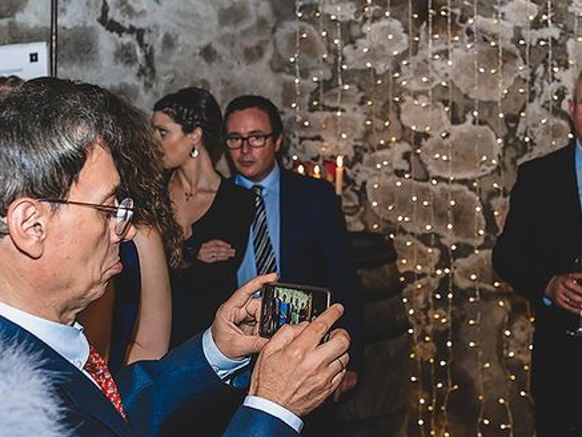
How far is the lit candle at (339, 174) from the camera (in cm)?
450.8
